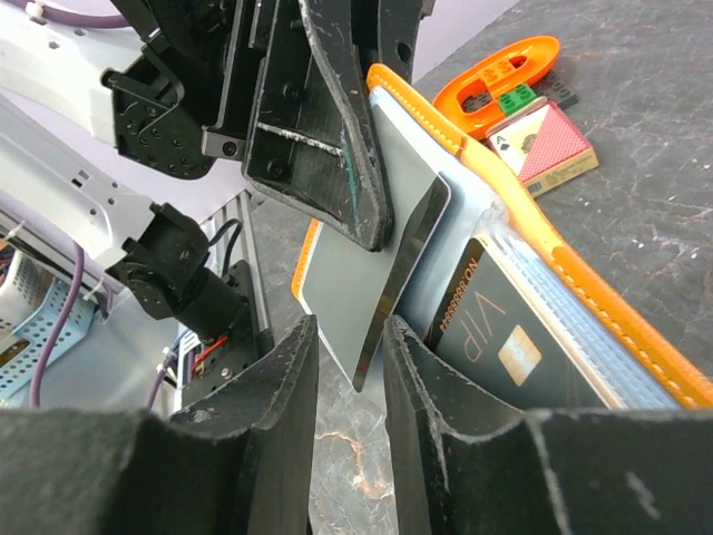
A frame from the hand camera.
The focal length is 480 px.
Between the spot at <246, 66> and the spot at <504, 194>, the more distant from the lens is the spot at <246, 66>.
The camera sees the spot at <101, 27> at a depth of thirty centimetres.
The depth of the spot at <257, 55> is nineteen centimetres.
